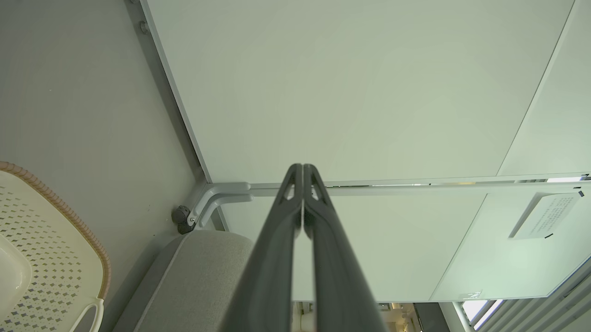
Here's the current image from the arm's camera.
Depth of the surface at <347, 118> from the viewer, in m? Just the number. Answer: 0.754
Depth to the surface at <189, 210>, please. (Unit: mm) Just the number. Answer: 888
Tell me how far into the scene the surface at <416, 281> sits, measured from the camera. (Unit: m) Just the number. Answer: 1.312
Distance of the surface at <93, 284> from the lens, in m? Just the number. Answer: 0.369
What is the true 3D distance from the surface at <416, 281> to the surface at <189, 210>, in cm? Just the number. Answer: 131.2
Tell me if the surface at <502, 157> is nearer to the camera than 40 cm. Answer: nope
